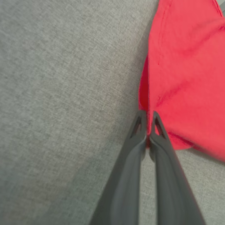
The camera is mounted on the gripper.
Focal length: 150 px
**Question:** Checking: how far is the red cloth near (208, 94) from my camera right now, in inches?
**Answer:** 6

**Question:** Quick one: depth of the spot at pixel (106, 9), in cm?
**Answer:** 12

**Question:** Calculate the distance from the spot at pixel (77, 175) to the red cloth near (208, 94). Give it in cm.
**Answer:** 14

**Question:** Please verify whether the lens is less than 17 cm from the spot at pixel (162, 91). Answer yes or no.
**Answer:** yes

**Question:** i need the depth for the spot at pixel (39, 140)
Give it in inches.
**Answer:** 3

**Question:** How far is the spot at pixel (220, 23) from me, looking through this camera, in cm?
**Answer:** 18

